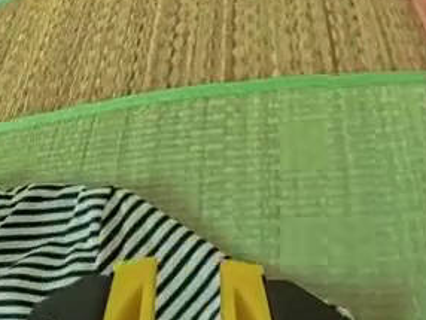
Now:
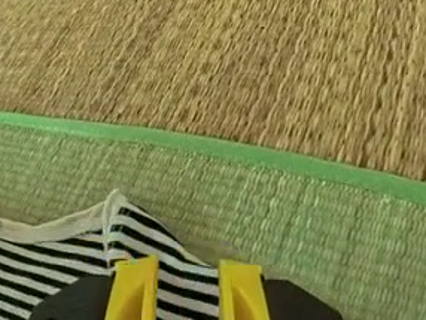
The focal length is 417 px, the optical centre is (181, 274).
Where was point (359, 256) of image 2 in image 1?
[128, 144]
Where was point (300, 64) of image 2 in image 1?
[86, 54]
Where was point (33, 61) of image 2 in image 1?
out of view
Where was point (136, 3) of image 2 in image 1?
out of view
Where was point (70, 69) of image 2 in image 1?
out of view
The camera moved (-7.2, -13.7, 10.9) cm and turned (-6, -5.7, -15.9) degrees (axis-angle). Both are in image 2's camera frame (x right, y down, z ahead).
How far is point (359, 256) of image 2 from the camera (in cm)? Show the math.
In image 1: (128, 144)
Lens distortion: too large to triangulate
Estimated depth ≈ 21.6 cm
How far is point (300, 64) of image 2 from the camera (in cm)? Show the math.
In image 1: (86, 54)
Lens distortion: too large to triangulate
Estimated depth ≈ 26.3 cm
